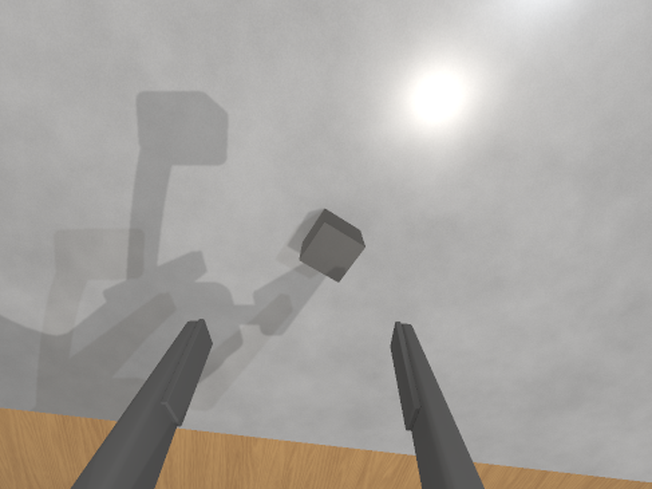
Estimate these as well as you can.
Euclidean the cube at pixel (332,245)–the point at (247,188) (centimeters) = 5.7
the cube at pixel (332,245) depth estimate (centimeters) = 14.7
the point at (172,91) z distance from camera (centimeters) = 14.2
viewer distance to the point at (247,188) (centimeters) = 16.0
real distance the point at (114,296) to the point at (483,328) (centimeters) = 24.0
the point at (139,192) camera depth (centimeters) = 16.1
